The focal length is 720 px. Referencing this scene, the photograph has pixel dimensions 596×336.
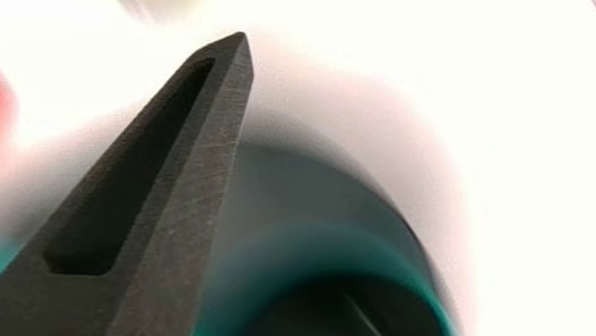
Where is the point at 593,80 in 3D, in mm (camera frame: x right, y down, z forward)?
(215, -63, 496)

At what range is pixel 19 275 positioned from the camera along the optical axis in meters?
0.088

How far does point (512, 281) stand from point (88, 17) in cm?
27.6

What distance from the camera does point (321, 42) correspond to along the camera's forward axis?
431 mm

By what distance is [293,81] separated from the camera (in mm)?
416

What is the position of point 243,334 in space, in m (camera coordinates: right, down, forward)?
(-0.023, 0.076, 0.355)

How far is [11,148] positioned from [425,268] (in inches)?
8.50

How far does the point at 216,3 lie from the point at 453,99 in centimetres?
15.6

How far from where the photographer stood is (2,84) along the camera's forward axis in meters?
0.372

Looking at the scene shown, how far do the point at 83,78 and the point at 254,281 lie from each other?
5.23 inches

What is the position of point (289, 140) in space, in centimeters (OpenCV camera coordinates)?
(-0.3, -1.6, 40.4)

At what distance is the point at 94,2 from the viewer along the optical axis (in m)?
0.398

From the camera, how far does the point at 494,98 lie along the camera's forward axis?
46.1 centimetres

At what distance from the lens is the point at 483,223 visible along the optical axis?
16.75 inches

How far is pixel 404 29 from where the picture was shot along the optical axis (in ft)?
1.500

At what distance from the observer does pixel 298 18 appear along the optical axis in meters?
0.432
